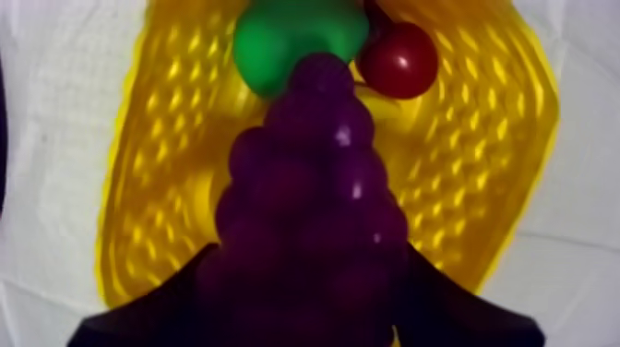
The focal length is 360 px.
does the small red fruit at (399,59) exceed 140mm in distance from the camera yep
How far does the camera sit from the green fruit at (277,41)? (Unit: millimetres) 161mm
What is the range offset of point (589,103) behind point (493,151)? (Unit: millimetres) 72mm
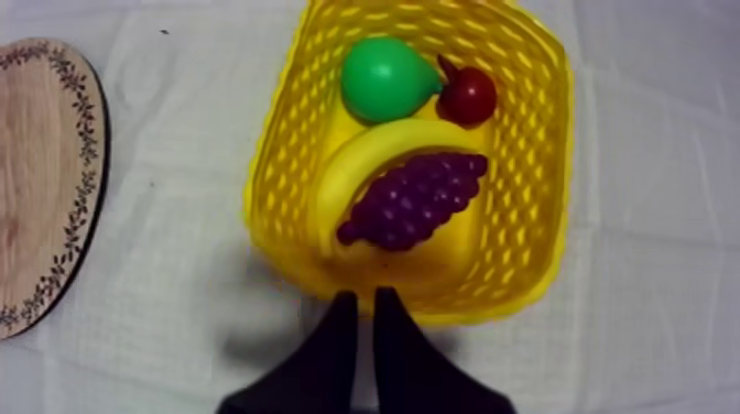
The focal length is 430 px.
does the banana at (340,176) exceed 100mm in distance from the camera yep
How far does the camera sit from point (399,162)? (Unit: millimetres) 304mm
